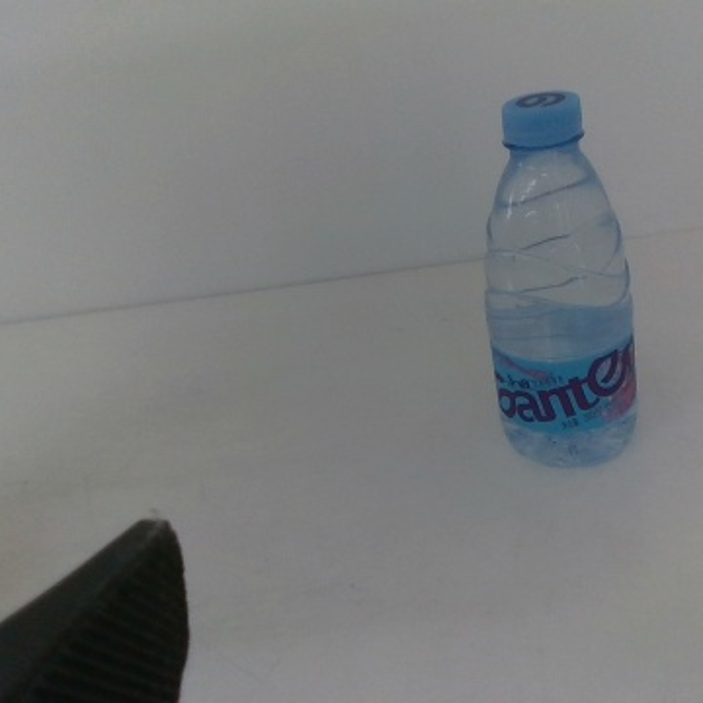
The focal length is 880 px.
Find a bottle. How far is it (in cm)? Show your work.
Position in the image: (555, 262)
Opposite edges: (548, 92), (566, 464)
Size in the image = √((566 - 548)² + (464 - 92)²) = 372 px
Actual size ≈ 16.5 cm
Depth = focal length × actual size / size in the image = 880 × 16.5 / 372 = 39.0 cm
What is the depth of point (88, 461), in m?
0.480
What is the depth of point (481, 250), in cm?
63.4
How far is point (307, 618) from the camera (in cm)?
35.3
